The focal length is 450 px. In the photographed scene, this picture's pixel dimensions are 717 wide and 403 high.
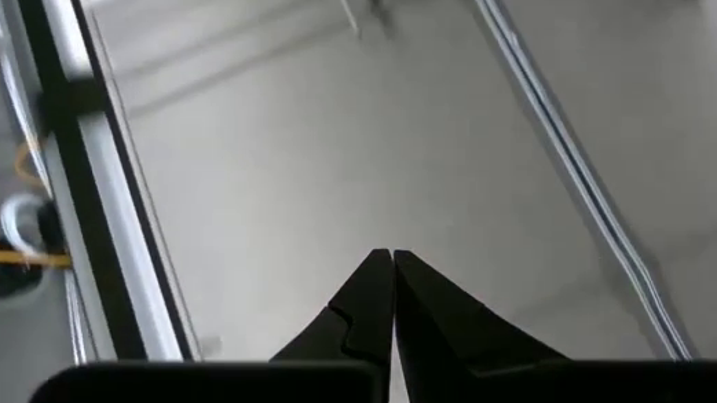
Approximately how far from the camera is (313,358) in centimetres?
5.8

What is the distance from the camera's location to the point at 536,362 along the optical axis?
5.6 cm

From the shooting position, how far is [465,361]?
58 millimetres

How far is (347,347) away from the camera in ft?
0.20

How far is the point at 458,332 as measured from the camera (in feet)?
0.22

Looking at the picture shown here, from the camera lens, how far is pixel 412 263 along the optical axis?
0.314ft

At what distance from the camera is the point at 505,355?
5.9cm
